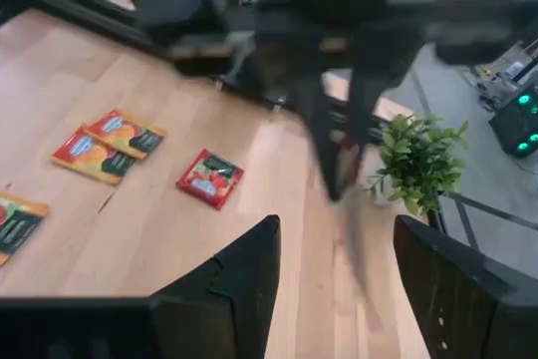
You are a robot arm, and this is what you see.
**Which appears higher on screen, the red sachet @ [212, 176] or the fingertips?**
The red sachet @ [212, 176]

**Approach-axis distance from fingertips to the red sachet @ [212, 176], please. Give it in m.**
Roughly 0.312 m

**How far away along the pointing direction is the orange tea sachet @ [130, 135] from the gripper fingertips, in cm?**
Roughly 30.9 cm

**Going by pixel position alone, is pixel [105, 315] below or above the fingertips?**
Below

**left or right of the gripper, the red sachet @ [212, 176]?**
Left

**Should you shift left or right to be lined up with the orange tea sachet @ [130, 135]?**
Left

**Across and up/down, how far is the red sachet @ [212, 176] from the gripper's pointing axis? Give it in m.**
Left 0.131 m / down 0.096 m

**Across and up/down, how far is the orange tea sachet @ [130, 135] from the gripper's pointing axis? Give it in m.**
Left 0.231 m / down 0.039 m

